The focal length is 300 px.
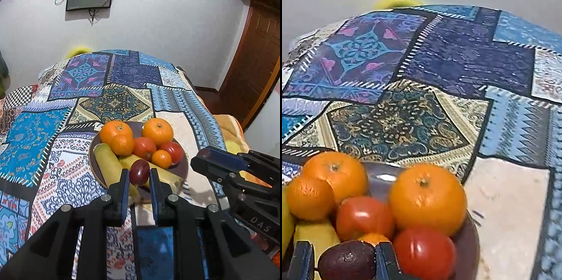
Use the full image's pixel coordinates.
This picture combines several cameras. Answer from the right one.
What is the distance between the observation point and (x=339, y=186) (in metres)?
0.246

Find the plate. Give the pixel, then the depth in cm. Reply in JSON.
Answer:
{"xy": [470, 246], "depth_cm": 24.2}

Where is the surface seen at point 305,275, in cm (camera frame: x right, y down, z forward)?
(-3.6, 4.3, 8.5)

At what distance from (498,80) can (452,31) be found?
0.557 ft

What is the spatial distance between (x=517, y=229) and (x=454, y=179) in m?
0.077

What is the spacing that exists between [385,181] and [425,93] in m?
0.170

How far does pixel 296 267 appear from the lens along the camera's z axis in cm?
8.7

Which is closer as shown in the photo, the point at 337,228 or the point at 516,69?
the point at 337,228

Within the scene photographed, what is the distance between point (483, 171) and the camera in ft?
1.085

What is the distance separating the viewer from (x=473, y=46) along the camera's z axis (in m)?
0.536

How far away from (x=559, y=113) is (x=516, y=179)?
154 mm

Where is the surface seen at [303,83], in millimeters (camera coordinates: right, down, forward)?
(-205, -105, 510)

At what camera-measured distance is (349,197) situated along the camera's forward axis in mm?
236

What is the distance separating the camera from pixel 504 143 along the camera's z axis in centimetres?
36.5

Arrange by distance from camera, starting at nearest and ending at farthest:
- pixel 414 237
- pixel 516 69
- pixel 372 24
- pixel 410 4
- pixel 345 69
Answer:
1. pixel 414 237
2. pixel 516 69
3. pixel 345 69
4. pixel 372 24
5. pixel 410 4

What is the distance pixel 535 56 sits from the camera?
50.0cm

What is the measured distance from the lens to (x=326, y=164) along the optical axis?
25.6 cm

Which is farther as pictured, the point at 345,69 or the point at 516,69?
the point at 345,69

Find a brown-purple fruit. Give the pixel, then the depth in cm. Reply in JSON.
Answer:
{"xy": [348, 265], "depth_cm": 10.6}
